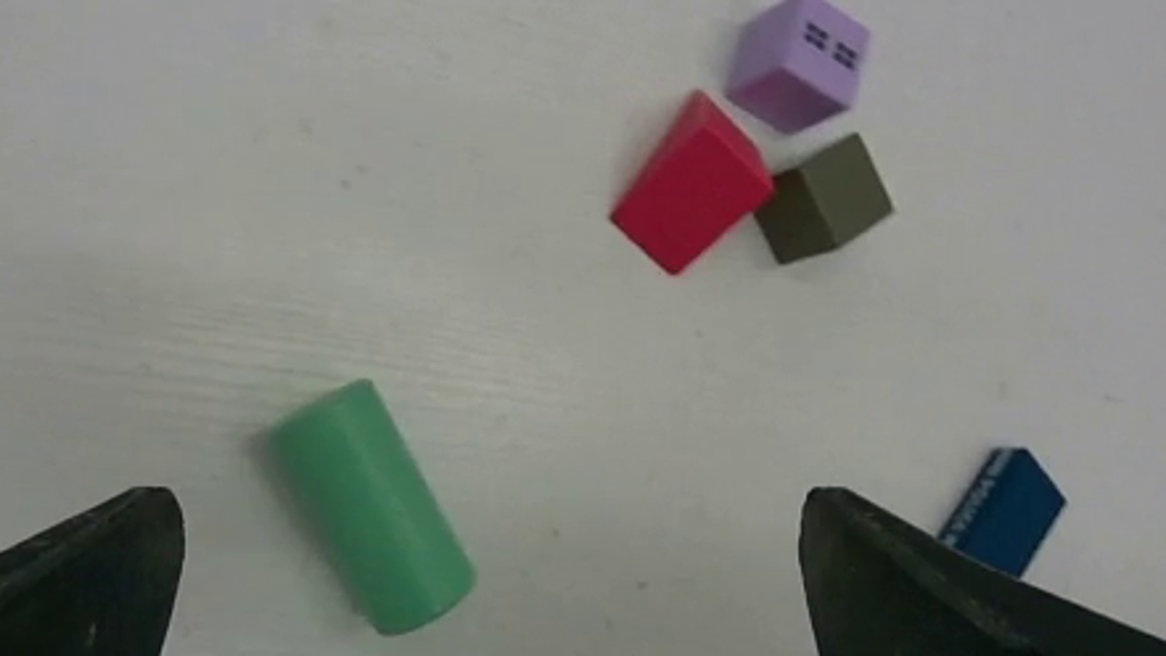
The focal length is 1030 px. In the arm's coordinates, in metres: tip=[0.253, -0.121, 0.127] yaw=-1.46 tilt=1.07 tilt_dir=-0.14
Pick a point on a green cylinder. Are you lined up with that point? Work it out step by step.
Green cylinder: at (342, 453)
Spot straight below the gripper: (289, 561)
Error right in the image ≈ 0.006 m
Error up in the image ≈ 0.025 m
Image right, in the arm's axes = (cos(yaw), sin(yaw)) = (cos(-1.46), sin(-1.46)) = (0.111, -0.994)
Image up, in the arm's axes = (-sin(yaw), cos(yaw)) = (0.994, 0.111)
Move = error right * image right + error up * image up = 0.006 * (0.111, -0.994) + 0.025 * (0.994, 0.111) = (0.026, -0.003) m
Goal = tip + move = (0.253, -0.121) + (0.026, -0.003) = (0.279, -0.124) m
Distance to move = sqrt(0.026^2 + (-0.003)^2) = 0.026 m
Lined up (within 0.02 m)? 0.026 >= 0.02, so no
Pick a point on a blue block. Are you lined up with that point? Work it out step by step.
Blue block: at (1011, 506)
Spot straight below the gripper: (289, 561)
Error right in the image ≈ 0.249 m
Error up in the image ≈ 0.021 m
Image right, in the arm's axes = (cos(yaw), sin(yaw)) = (cos(-1.46), sin(-1.46)) = (0.111, -0.994)
Image up, in the arm's axes = (-sin(yaw), cos(yaw)) = (0.994, 0.111)
Move = error right * image right + error up * image up = 0.249 * (0.111, -0.994) + 0.021 * (0.994, 0.111) = (0.049, -0.245) m
Goal = tip + move = (0.253, -0.121) + (0.049, -0.245) = (0.302, -0.366) m
Distance to move = sqrt(0.049^2 + (-0.245)^2) = 0.250 m
Lined up (within 0.02 m)? 0.250 >= 0.02, so no
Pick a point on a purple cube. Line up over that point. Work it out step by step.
Purple cube: at (799, 56)
Spot straight below the gripper: (289, 561)
Error right in the image ≈ 0.140 m
Error up in the image ≈ 0.152 m
Image right, in the arm's axes = (cos(yaw), sin(yaw)) = (cos(-1.46), sin(-1.46)) = (0.111, -0.994)
Image up, in the arm's axes = (-sin(yaw), cos(yaw)) = (0.994, 0.111)
Move = error right * image right + error up * image up = 0.140 * (0.111, -0.994) + 0.152 * (0.994, 0.111) = (0.167, -0.122) m
Goal = tip + move = (0.253, -0.121) + (0.167, -0.122) = (0.420, -0.243) m
Distance to move = sqrt(0.167^2 + (-0.122)^2) = 0.207 m
Already lined up (within 0.02 m)? 0.207 >= 0.02, so no
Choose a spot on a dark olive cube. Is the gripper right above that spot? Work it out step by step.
Dark olive cube: at (828, 197)
Spot straight below the gripper: (289, 561)
Error right in the image ≈ 0.152 m
Error up in the image ≈ 0.111 m
Image right, in the arm's axes = (cos(yaw), sin(yaw)) = (cos(-1.46), sin(-1.46)) = (0.111, -0.994)
Image up, in the arm's axes = (-sin(yaw), cos(yaw)) = (0.994, 0.111)
Move = error right * image right + error up * image up = 0.152 * (0.111, -0.994) + 0.111 * (0.994, 0.111) = (0.127, -0.139) m
Goal = tip + move = (0.253, -0.121) + (0.127, -0.139) = (0.380, -0.260) m
Distance to move = sqrt(0.127^2 + (-0.139)^2) = 0.188 m
Lined up (within 0.02 m)? 0.188 >= 0.02, so no
